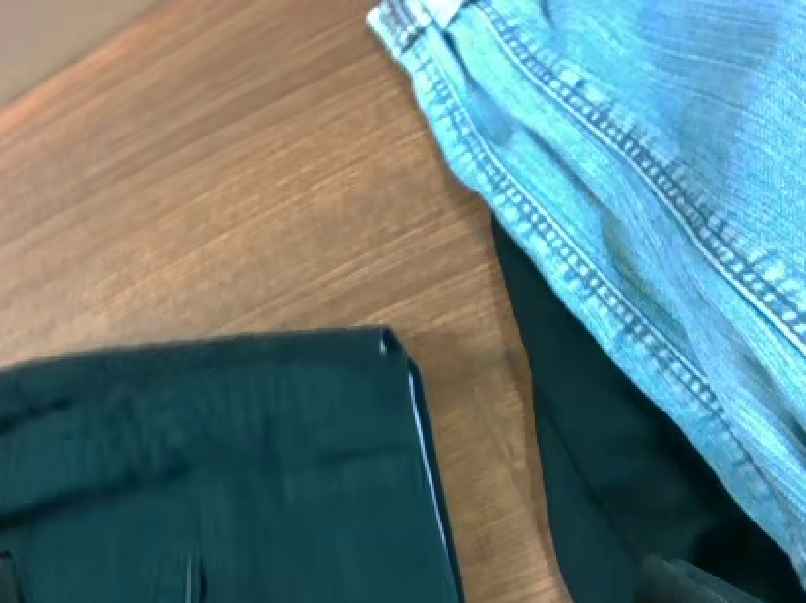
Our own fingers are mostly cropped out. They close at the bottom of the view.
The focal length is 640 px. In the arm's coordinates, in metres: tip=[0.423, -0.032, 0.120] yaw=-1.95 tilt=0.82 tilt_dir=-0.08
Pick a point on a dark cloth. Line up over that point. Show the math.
Dark cloth: pixel (197, 480)
Where the gripper would land: (463, 583)
Offset right in the image ≈ -0.102 m
Offset up in the image ≈ 0.038 m
Image right, in the arm's axes = (cos(yaw), sin(yaw)) = (cos(-1.95), sin(-1.95)) = (-0.370, -0.929)
Image up, in the arm's axes = (-sin(yaw), cos(yaw)) = (0.929, -0.370)
Move = offset right × image right + offset up × image up = -0.102 × (-0.370, -0.929) + 0.038 × (0.929, -0.370) = (0.073, 0.081) m
Goal = tip + move = (0.423, -0.032) + (0.073, 0.081) = (0.496, 0.049) m
Distance to move = √(0.073² + 0.081²) = 0.109 m
Lined up before the move (within 0.02 m)? 0.109 ≥ 0.02, so no
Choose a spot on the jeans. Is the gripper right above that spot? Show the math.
Jeans: pixel (712, 150)
Where the gripper would land: (463, 583)
Offset right in the image ≈ 0.087 m
Offset up in the image ≈ 0.120 m
Image right, in the arm's axes = (cos(yaw), sin(yaw)) = (cos(-1.95), sin(-1.95)) = (-0.370, -0.929)
Image up, in the arm's axes = (-sin(yaw), cos(yaw)) = (0.929, -0.370)
Move = offset right × image right + offset up × image up = 0.087 × (-0.370, -0.929) + 0.120 × (0.929, -0.370) = (0.079, -0.125) m
Goal = tip + move = (0.423, -0.032) + (0.079, -0.125) = (0.502, -0.157) m
Distance to move = √(0.079² + (-0.125)²) = 0.148 m
Lined up (within 0.02 m)? 0.148 ≥ 0.02, so no
